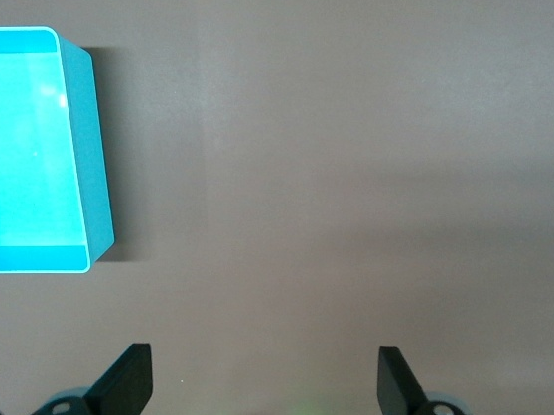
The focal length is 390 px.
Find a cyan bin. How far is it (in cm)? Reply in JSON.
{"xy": [39, 189], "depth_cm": 61.5}
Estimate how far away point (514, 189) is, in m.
0.611
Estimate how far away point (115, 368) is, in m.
0.129
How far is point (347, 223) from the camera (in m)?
0.626
